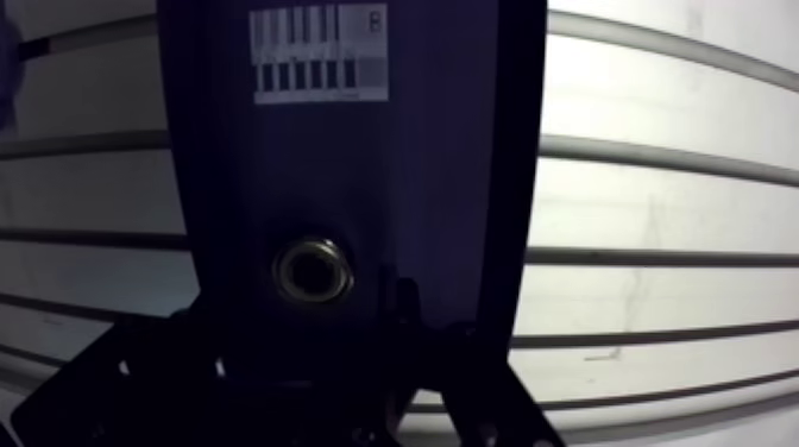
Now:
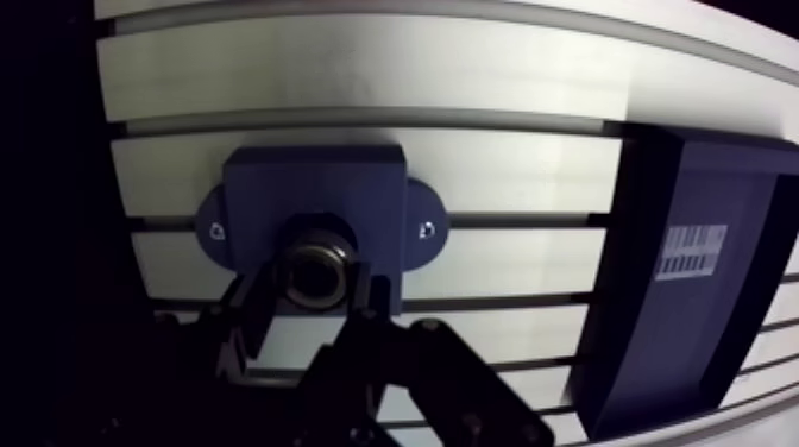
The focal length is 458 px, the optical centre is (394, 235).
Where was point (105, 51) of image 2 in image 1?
out of view
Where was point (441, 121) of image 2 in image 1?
out of view
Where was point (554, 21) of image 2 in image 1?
out of view
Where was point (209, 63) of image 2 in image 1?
out of view
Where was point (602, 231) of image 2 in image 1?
[160, 36]
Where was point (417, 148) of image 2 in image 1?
out of view
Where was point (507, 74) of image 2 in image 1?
out of view
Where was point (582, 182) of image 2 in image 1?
out of view
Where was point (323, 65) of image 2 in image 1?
out of view
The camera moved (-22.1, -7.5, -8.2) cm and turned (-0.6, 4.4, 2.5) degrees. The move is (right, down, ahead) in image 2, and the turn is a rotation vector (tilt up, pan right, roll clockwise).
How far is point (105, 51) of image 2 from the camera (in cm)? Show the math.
Match in image 1: out of view, so can't triangulate
Estimated depth ~ 16.7 cm
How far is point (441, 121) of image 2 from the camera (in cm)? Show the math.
Match in image 1: out of view, so can't triangulate
Estimated depth ~ 20.4 cm
